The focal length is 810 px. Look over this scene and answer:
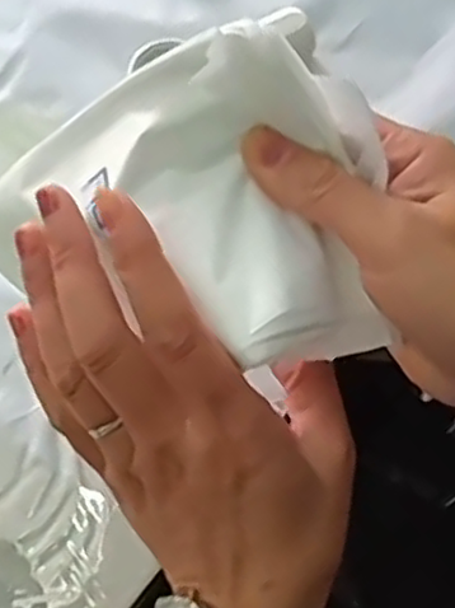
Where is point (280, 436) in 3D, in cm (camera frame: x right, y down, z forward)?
(1.9, 4.8, 28.9)

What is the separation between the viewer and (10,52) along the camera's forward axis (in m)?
0.503

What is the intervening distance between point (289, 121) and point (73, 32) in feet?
0.847

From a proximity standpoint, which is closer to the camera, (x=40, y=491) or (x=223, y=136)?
(x=223, y=136)

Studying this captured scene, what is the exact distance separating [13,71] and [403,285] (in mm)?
316

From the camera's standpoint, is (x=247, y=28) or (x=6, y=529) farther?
(x=6, y=529)

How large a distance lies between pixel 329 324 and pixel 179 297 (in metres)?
0.057

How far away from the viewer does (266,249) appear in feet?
0.948

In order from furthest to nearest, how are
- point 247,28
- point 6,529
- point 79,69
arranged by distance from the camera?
point 79,69 > point 6,529 > point 247,28

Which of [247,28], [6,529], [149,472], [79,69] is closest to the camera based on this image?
[247,28]

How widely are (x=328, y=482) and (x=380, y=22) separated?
1.009 ft

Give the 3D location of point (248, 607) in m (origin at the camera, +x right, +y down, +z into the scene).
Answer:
(0.008, 0.113, 0.297)

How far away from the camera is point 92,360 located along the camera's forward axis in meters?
0.279

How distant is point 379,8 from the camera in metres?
0.495

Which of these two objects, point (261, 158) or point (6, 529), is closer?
point (261, 158)

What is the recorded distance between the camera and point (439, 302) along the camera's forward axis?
0.273 metres

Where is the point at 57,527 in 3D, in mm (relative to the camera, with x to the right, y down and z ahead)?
(-83, 111, 408)

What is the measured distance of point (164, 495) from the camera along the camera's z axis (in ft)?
0.969

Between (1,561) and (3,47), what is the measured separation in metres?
0.294

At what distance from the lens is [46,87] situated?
493 millimetres

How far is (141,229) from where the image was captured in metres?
0.274

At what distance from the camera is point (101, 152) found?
1.023 feet

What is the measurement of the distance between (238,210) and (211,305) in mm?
36
